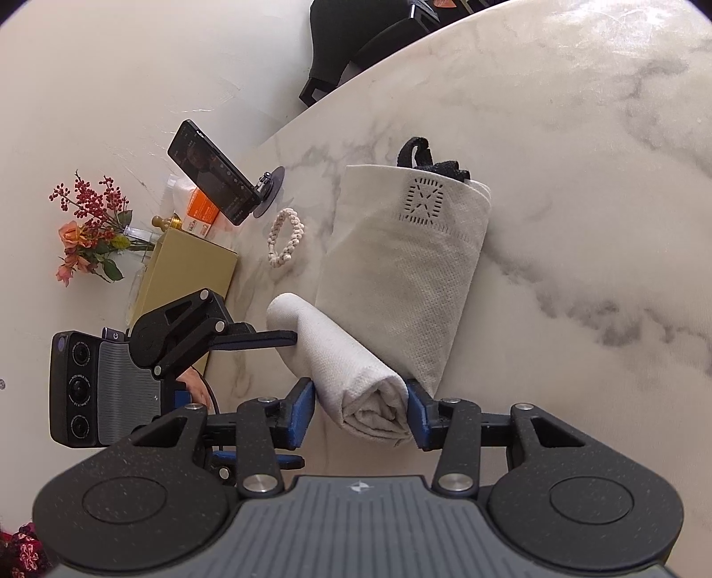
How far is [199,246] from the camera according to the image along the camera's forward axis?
1.396 feet

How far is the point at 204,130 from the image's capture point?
81.7 centimetres

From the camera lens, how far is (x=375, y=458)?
7.22 inches

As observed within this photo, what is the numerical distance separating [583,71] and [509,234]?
13.0 cm

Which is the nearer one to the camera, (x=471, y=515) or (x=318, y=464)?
(x=471, y=515)

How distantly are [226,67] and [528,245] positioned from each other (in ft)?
3.698

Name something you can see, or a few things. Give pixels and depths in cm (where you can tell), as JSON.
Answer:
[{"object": "tabletop", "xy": [556, 134], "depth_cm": 14.5}, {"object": "phone", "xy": [212, 171], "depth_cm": 40.3}, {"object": "orange carton", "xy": [203, 216], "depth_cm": 69.8}, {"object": "gold box", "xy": [187, 271], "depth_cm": 42.0}, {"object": "beaded bracelet", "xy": [286, 239]}, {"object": "black handles", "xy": [427, 162]}]

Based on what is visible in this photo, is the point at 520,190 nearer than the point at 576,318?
No

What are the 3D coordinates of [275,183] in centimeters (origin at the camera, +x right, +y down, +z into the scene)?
(-12.5, -18.5, 46.1)

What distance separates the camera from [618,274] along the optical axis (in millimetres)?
109

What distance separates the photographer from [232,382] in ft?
1.211

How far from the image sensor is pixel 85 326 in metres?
0.670

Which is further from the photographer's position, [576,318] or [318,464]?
[318,464]

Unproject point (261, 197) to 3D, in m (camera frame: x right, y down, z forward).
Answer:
(-0.132, -0.150, 0.421)

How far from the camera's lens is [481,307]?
0.527 feet

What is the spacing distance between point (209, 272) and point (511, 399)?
1.402ft

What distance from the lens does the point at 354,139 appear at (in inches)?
12.60

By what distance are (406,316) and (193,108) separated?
102.1cm
